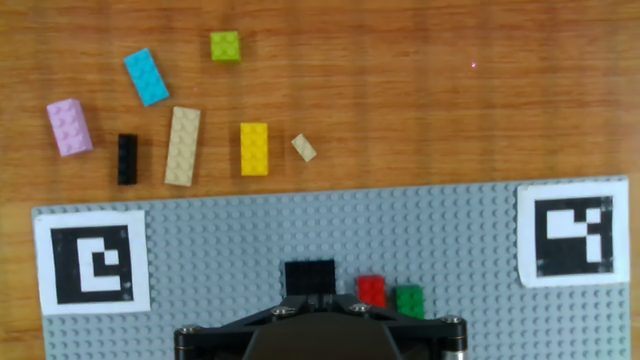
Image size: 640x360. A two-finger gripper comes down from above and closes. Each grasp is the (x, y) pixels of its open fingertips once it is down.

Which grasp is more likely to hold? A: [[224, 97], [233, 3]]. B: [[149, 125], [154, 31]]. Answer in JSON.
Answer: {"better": "A", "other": "misses"}

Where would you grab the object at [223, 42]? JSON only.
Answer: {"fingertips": [[196, 50], [259, 50]]}

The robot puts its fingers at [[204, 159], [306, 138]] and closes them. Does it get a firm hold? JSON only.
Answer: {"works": false, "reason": "blocked"}

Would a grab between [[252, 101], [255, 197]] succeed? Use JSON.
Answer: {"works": true}

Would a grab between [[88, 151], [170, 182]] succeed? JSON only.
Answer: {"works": false, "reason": "blocked"}

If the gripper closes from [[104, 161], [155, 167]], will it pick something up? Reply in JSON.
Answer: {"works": true}

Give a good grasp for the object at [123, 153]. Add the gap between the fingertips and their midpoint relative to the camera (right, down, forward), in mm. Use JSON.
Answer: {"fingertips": [[106, 158], [153, 161]], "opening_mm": 30, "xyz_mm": [-123, -17, 286]}

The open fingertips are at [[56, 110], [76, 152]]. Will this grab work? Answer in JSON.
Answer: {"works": false, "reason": "too_narrow"}

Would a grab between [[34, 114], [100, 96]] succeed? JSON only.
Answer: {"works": true}

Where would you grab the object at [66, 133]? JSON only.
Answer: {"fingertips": [[44, 136], [103, 120]]}

